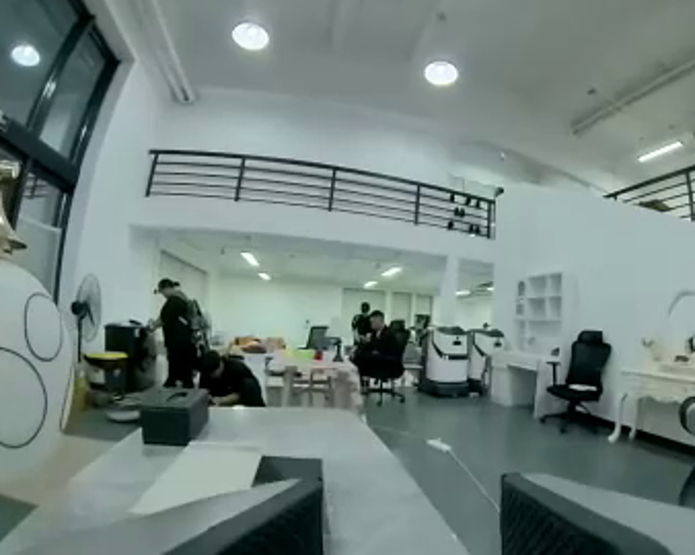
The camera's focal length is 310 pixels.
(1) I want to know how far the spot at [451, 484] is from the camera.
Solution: Approx. 1.67 meters
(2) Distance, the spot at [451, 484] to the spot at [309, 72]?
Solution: Approx. 6.11 meters
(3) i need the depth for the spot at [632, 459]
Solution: Approx. 1.59 meters
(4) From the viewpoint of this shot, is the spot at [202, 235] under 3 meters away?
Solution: No
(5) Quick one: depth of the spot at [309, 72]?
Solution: Approx. 5.09 meters
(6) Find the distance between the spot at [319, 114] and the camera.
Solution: Approx. 5.39 meters
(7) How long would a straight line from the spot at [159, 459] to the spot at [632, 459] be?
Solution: Approx. 3.09 meters
